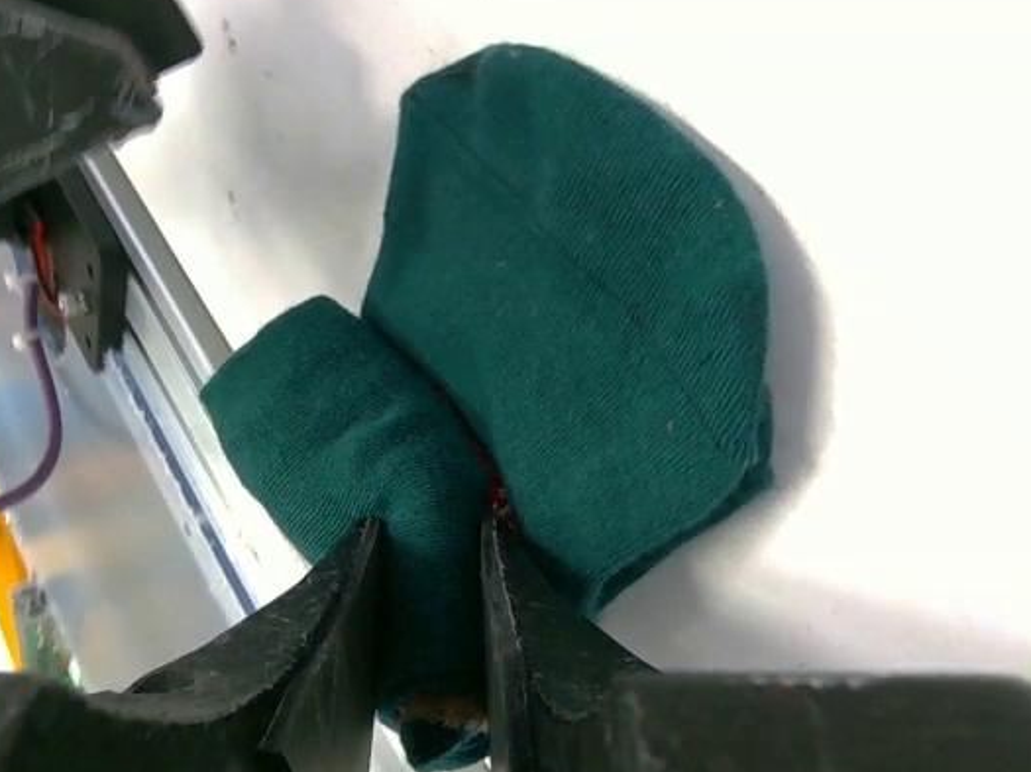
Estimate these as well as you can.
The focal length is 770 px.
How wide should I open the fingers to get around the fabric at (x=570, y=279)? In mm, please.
87 mm
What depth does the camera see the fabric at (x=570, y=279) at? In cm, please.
12.1 cm
